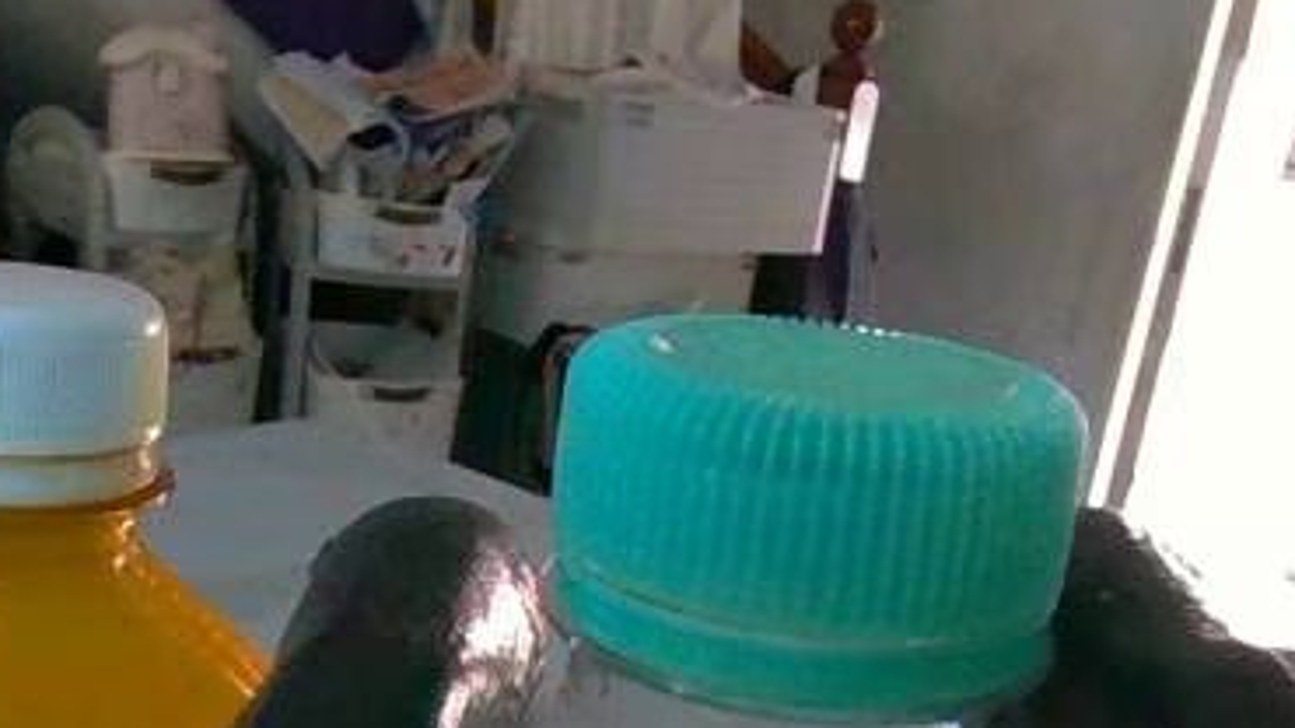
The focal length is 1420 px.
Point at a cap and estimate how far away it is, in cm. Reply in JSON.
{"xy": [824, 505], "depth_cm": 7.0}
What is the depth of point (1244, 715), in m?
0.070
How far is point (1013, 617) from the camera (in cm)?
7.5
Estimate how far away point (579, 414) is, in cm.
7.8
